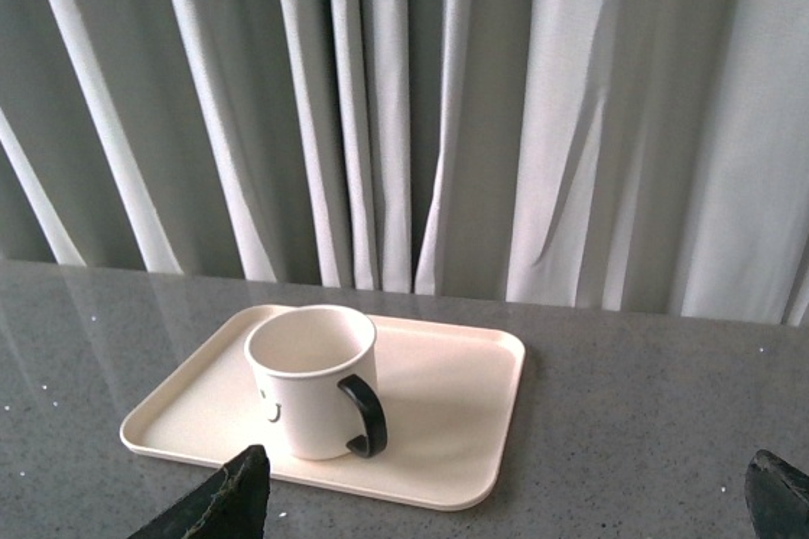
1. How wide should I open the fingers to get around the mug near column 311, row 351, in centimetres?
Around 8.2 cm
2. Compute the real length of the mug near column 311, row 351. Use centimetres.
Around 11.8 cm
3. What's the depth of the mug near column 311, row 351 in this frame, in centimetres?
Around 46.0 cm
